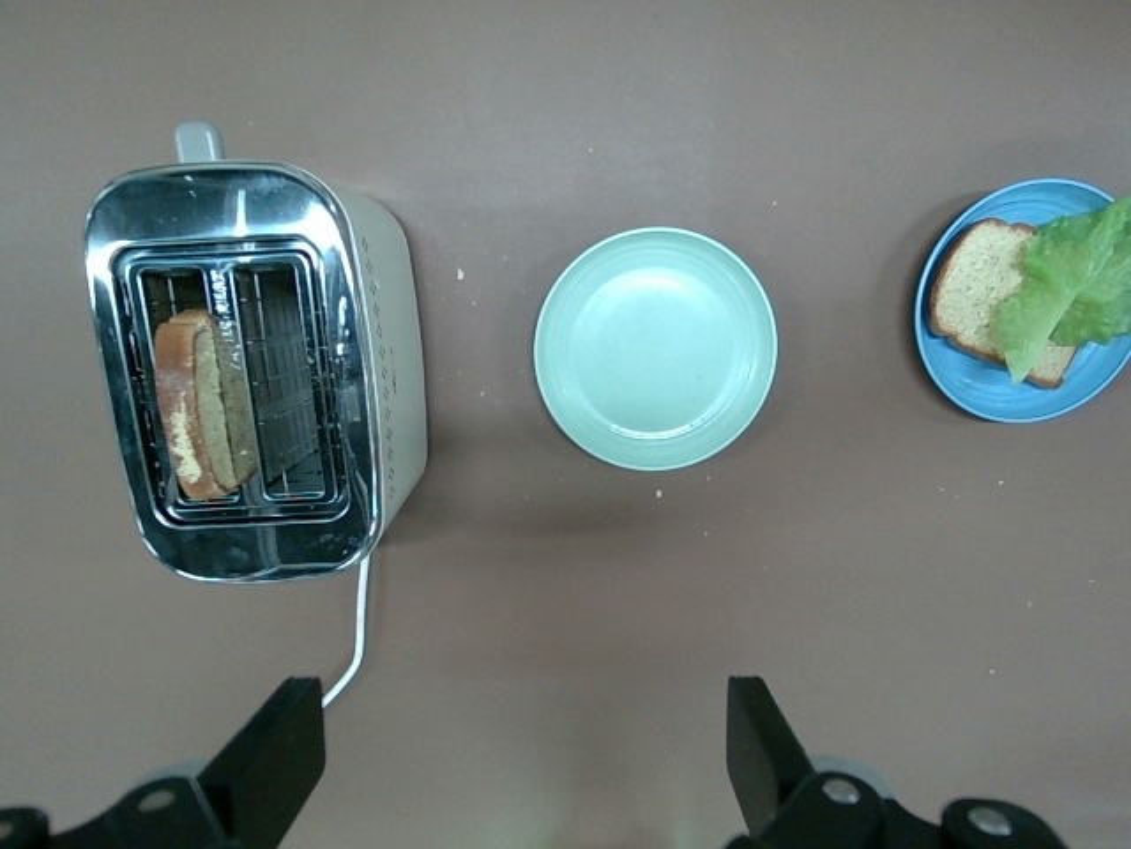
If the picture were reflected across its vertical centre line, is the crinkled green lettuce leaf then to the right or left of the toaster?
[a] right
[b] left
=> [b] left
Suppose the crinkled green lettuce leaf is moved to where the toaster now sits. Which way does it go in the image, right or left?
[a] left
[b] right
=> [a] left
